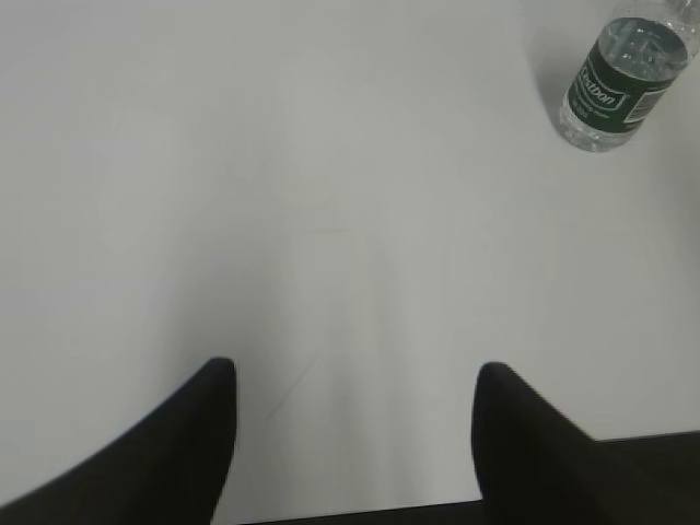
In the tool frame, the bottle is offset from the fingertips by 19.0 centimeters to the right, 6.4 centimeters up and 28.3 centimeters forward.
